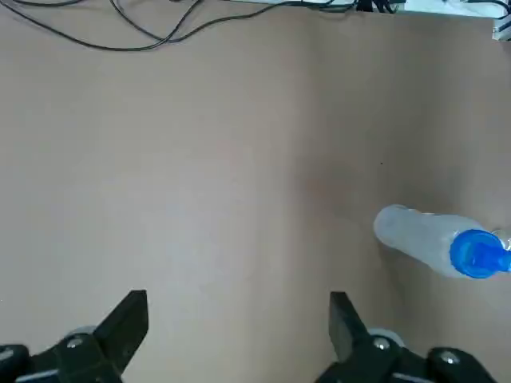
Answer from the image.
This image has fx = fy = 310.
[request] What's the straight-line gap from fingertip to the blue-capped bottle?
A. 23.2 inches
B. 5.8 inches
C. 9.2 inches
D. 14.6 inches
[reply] D
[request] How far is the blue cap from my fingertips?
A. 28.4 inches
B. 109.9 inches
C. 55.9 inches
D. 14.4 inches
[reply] D
